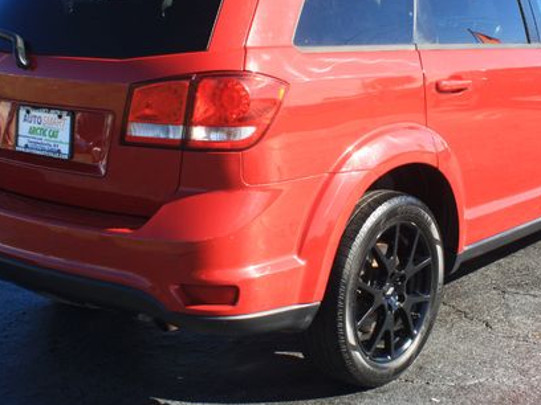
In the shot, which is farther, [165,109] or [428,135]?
[428,135]

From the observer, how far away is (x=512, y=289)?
15.4 feet

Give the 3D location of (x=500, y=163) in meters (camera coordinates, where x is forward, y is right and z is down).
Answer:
(4.14, 1.03, -0.17)

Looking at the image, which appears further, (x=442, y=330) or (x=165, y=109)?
(x=442, y=330)

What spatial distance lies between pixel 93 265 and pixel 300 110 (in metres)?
0.88

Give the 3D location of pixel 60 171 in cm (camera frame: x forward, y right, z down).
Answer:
(332, -74, -11)

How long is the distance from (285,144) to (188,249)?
1.54 ft

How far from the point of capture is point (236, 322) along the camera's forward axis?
3.11 m

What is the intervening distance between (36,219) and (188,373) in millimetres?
916

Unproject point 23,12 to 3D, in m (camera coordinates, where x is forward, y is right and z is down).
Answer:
(3.56, -0.94, -0.72)

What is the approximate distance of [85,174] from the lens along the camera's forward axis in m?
3.25

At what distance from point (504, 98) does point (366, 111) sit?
0.99m

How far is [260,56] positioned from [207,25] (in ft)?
0.68

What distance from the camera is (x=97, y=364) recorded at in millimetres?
3874

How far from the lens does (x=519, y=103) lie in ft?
13.7

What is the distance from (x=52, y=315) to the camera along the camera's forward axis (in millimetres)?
4429

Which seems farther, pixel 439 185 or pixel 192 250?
pixel 439 185

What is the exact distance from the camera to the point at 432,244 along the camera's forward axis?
378cm

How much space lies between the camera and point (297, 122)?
10.3 ft

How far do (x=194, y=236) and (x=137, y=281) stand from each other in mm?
268

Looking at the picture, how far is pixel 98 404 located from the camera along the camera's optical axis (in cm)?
352
